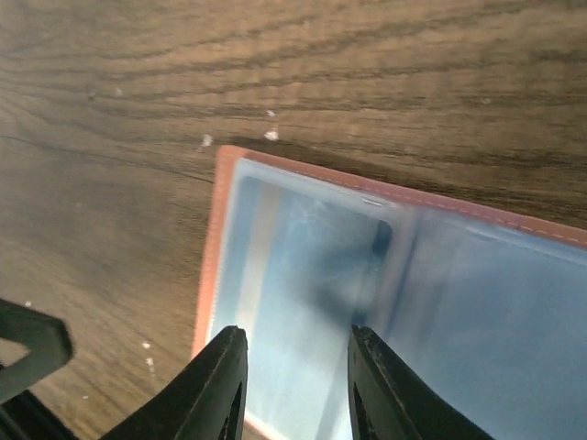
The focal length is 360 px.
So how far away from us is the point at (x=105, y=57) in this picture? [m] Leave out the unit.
0.183
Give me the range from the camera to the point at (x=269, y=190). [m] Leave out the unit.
0.127
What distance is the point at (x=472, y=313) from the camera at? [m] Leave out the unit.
0.095
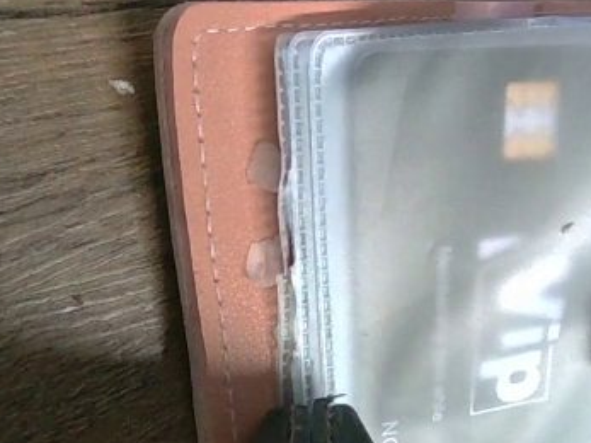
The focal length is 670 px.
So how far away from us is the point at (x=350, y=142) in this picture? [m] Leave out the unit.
0.087
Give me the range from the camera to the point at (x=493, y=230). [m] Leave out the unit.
0.097
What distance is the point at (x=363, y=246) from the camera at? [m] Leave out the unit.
0.091
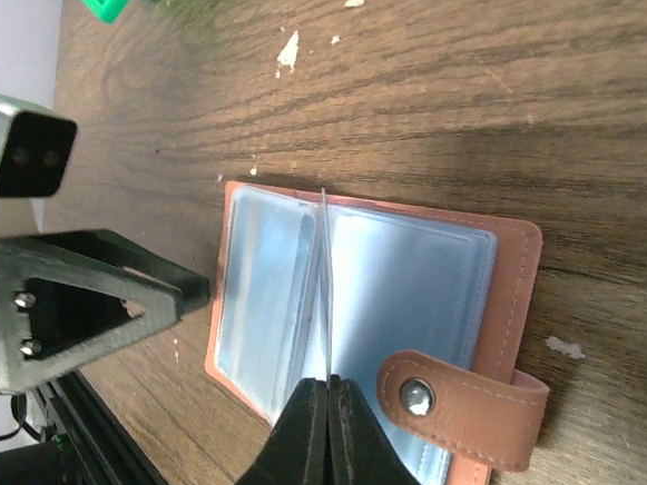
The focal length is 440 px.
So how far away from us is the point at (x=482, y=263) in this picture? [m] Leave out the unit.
0.125
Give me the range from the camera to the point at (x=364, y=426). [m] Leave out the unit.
0.070
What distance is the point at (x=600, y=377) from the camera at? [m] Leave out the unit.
0.107
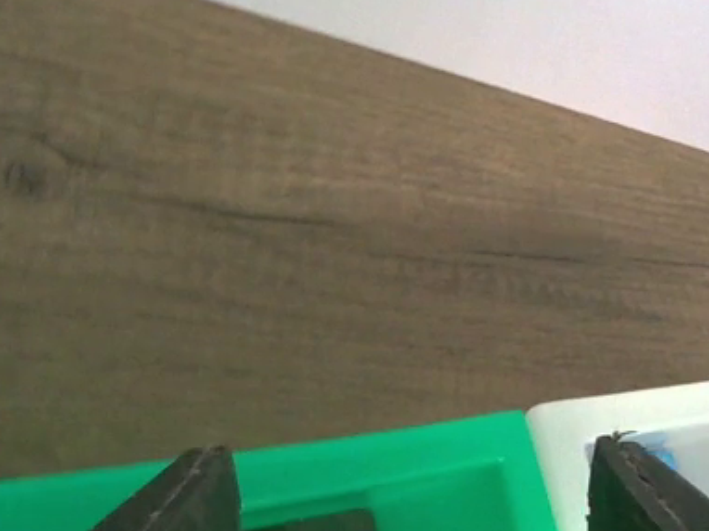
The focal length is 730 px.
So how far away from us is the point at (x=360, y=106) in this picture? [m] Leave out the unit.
0.285
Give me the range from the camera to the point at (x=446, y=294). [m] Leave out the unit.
0.264
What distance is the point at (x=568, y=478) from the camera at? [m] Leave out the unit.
0.159
